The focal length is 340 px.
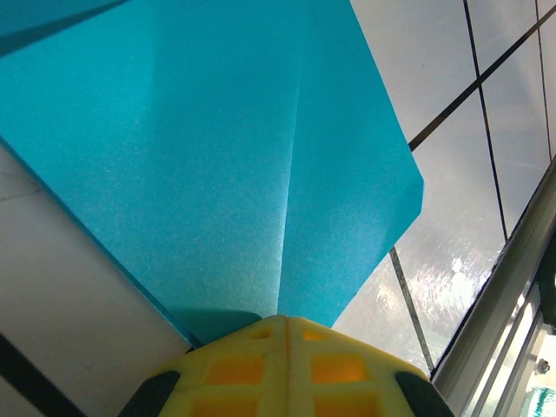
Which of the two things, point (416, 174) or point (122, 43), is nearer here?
point (122, 43)

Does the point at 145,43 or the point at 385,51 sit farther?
the point at 385,51

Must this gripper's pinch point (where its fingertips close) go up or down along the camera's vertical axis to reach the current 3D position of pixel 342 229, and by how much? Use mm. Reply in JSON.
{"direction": "up", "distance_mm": 28}

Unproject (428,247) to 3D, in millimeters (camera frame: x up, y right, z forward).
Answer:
(-16, 65, 145)

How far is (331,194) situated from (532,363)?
10.10 inches

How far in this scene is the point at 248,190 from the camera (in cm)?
8.4

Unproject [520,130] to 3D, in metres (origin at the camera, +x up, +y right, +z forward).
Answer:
(0.049, 0.150, 0.209)

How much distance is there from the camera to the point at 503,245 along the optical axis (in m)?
0.201

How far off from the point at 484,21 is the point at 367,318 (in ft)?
0.505

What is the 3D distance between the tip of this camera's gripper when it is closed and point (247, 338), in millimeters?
19

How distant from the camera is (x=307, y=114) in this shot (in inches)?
3.77

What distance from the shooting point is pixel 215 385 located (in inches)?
2.38

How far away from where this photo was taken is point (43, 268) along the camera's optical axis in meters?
0.060

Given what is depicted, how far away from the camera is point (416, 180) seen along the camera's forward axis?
0.131m

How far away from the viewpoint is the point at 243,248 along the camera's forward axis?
3.31 inches

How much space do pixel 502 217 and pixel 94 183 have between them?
0.701 feet

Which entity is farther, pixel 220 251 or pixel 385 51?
pixel 385 51

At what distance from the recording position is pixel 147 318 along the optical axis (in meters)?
0.072

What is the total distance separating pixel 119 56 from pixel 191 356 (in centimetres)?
6.0

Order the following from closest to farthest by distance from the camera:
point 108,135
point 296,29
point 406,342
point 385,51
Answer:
point 108,135
point 296,29
point 385,51
point 406,342

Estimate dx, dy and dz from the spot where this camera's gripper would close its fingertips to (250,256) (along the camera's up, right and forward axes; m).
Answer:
(0.023, -0.008, -0.008)

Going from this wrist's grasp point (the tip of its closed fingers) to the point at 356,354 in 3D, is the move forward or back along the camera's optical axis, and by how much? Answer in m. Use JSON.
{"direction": "back", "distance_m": 0.023}

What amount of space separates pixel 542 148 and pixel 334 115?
8.56 inches

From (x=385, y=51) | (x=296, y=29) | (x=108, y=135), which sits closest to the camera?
(x=108, y=135)

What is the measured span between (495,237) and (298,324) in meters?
0.161

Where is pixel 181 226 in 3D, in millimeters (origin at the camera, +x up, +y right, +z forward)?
(-3, -20, 73)

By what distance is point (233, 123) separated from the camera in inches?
3.17
